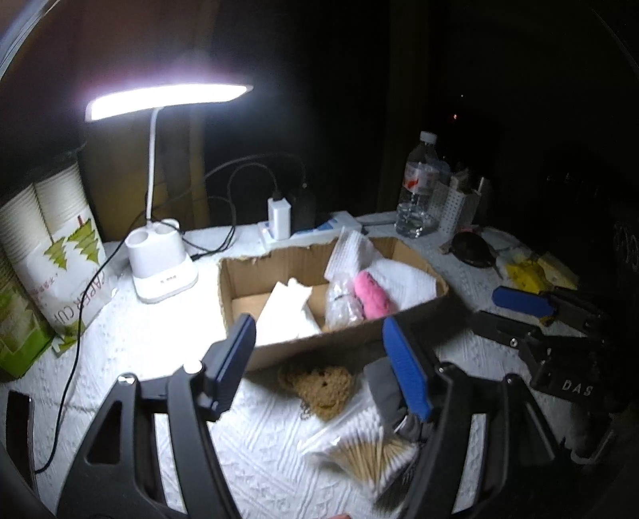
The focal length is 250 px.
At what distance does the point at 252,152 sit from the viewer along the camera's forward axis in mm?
538

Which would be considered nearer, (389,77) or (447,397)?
(447,397)

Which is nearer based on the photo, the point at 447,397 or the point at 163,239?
the point at 447,397

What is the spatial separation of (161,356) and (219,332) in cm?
8.0

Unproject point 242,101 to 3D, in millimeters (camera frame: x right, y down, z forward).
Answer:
(-170, -354, 454)

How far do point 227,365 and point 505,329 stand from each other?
6.21 inches

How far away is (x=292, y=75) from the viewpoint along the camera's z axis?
501 mm

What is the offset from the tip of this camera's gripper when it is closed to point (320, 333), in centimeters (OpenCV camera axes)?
(0.3, 3.3, 7.9)

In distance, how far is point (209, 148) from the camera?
0.47 meters

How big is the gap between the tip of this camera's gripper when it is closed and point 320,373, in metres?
0.12

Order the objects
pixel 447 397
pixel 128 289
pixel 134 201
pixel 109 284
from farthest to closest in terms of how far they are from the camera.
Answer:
pixel 134 201 > pixel 128 289 > pixel 109 284 > pixel 447 397

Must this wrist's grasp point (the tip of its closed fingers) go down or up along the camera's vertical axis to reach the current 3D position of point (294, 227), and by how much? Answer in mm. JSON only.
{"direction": "up", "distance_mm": 86}

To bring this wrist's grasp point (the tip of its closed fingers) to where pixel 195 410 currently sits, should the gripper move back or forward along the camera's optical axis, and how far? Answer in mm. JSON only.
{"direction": "back", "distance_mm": 75}

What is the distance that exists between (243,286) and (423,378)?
0.884ft

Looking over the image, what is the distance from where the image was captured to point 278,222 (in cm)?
38.4

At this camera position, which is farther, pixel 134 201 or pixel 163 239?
pixel 134 201

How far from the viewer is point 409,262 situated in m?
0.34

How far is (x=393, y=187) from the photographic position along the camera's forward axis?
1.05 meters

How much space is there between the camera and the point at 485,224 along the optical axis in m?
0.55

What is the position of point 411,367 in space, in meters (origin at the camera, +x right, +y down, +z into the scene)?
(0.035, 0.041, 0.079)

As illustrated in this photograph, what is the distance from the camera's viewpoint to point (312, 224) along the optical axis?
1.405 ft

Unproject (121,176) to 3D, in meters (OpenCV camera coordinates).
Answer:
(-0.369, -0.153, 0.332)

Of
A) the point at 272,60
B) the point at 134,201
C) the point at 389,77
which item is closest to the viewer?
the point at 134,201

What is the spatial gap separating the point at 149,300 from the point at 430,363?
0.34 meters

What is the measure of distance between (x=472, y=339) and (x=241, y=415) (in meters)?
0.31

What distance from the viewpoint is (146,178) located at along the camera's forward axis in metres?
0.38

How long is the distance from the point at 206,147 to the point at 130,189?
189 mm
